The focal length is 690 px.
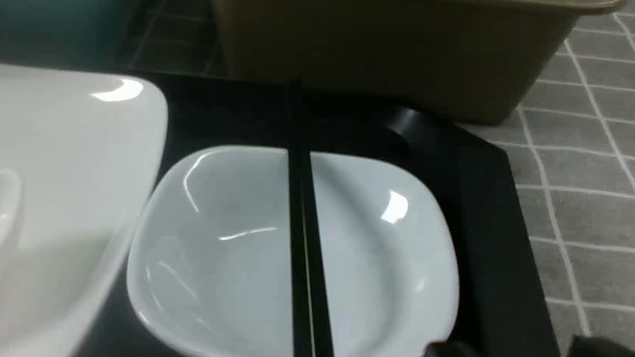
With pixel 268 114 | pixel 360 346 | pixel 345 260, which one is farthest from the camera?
pixel 268 114

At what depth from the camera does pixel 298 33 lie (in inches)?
14.52

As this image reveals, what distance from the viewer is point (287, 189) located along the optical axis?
1.031 ft

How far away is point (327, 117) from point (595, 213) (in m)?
0.148

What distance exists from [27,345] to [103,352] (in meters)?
0.029

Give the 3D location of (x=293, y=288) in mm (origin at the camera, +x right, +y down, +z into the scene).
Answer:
(-9, 41, 254)

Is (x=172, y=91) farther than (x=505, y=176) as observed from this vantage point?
Yes

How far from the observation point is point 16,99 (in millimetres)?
360

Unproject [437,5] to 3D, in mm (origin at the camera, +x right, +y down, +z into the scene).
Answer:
(58, -84, 346)

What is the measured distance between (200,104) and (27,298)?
167mm

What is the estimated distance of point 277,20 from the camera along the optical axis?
36.3cm

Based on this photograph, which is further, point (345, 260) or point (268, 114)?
point (268, 114)

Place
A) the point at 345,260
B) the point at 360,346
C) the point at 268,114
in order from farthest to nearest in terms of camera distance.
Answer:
the point at 268,114, the point at 345,260, the point at 360,346

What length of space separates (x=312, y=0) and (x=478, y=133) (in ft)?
0.417

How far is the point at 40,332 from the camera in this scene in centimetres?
24.6

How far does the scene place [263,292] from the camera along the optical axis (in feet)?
0.941

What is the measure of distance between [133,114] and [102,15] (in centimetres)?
7.8

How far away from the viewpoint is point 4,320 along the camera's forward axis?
25.4cm

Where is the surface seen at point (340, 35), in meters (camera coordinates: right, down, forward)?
(0.012, -0.074, 0.366)

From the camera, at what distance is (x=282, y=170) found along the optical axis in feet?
1.035

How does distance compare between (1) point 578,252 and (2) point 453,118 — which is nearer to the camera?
(1) point 578,252

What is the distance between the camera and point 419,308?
263 millimetres

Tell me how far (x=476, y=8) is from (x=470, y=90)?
58mm
